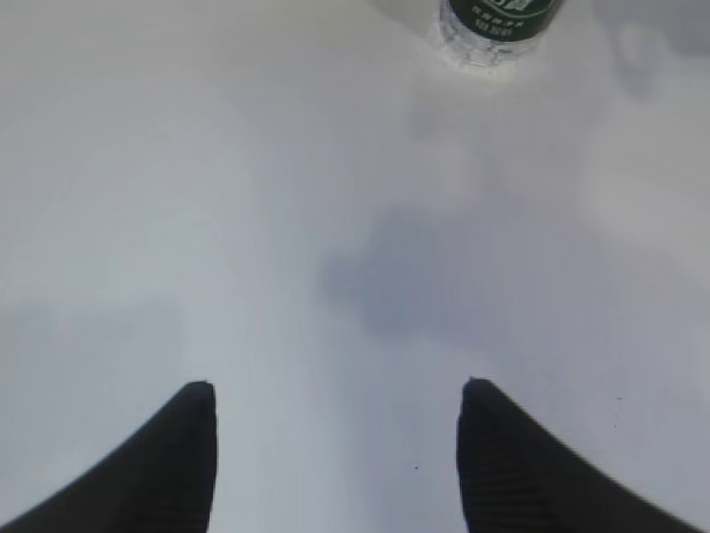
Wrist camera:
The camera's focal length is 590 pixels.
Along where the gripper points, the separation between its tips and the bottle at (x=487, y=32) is 22 cm.
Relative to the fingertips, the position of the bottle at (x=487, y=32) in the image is higher.
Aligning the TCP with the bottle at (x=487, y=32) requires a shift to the right.
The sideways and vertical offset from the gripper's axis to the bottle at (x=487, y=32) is 8 cm right and 8 cm up.
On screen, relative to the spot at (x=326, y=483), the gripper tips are higher.
